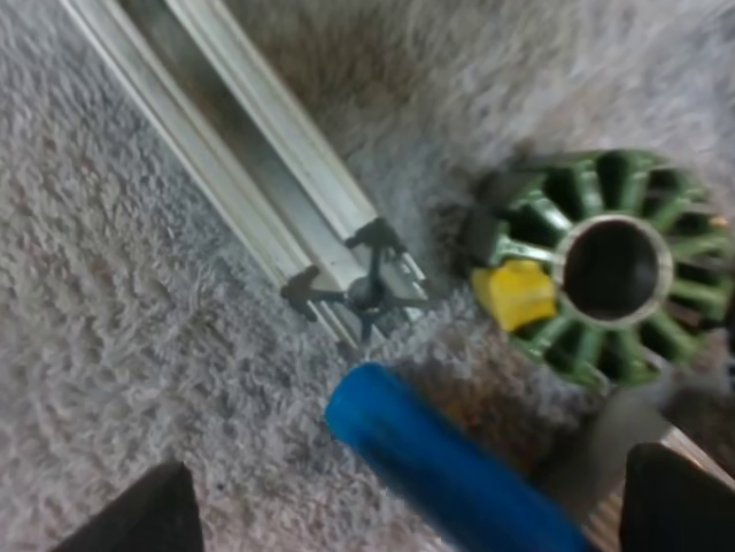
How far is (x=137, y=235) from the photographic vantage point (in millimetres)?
146

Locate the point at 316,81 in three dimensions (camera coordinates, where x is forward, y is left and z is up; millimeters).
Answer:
(142, 13, 42)

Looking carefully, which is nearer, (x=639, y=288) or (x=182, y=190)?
(x=639, y=288)

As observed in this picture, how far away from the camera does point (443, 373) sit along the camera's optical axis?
0.152m

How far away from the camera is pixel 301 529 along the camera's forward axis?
15.7 cm

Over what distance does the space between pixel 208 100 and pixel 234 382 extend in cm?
5.9

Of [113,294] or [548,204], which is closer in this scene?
[548,204]

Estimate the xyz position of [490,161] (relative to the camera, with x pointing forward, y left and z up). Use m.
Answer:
(0.145, -0.023, 0.026)

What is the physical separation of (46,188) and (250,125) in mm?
49

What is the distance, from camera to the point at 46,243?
0.477ft

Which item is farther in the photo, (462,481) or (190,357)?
(190,357)

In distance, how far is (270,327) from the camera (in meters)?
0.150

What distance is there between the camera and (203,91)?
0.130 meters

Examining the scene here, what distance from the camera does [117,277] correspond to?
147 mm

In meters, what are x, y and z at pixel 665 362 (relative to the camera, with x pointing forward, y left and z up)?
(0.118, -0.048, -0.012)

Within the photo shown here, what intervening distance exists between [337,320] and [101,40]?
0.066 metres

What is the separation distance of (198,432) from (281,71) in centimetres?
7.8

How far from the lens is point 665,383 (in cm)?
15.1

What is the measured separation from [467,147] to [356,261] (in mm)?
35

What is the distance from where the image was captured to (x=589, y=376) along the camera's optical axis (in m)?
0.116

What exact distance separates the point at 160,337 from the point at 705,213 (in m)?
0.108
